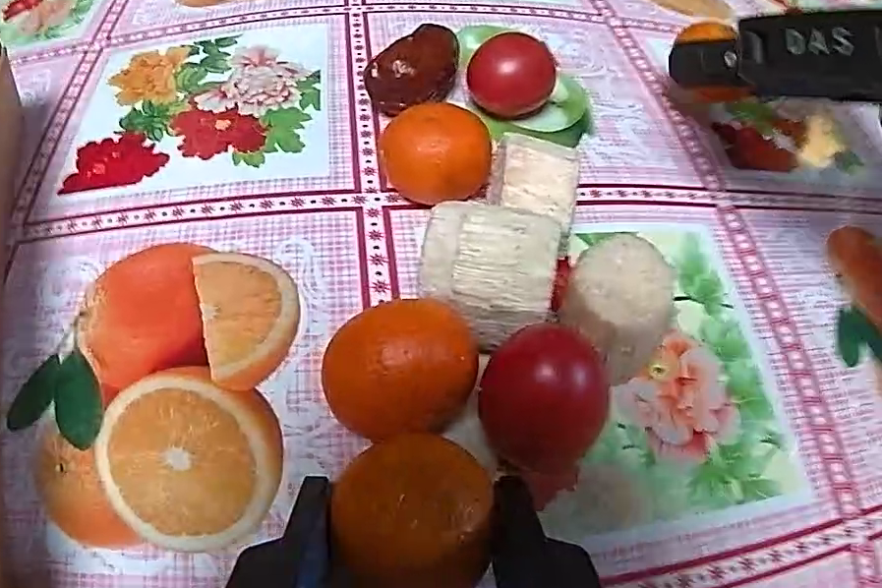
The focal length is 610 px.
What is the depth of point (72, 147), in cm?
19.4
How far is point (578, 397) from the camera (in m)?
0.116
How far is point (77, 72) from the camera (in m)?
0.221
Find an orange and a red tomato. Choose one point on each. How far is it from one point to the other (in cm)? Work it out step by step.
Orange: at (411, 503), depth ≈ 10.3 cm
Red tomato: at (509, 78), depth ≈ 18.9 cm
Difference across the image ≈ 12.1 cm
Depth difference = 18.9 - 10.3 = 8.6 cm
Distance = √(difference across the image² + depth difference²) = √(12.1² + 8.6²) = 14.8 cm
